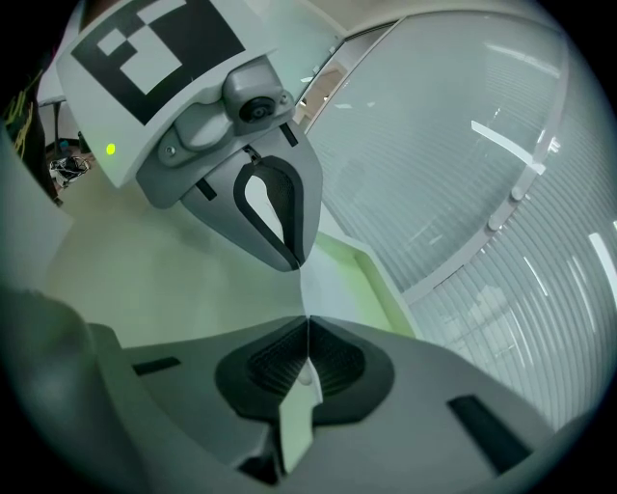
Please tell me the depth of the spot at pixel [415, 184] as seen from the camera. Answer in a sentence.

I'd estimate 33.2 centimeters.

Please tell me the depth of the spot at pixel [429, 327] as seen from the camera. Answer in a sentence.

I'd estimate 26.1 centimeters.

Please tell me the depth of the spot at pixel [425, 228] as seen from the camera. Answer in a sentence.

I'd estimate 31.0 centimeters.

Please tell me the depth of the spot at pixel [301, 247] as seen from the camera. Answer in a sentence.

I'd estimate 13.3 centimeters.

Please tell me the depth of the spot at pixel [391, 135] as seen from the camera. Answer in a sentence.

I'd estimate 38.3 centimeters.

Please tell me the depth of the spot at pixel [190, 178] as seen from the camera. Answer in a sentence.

I'd estimate 7.1 centimeters.

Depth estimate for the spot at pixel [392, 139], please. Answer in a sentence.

It's roughly 38.2 centimeters from the lens.

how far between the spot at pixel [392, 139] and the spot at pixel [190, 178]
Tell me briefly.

About 56.1 centimeters, straight-line.

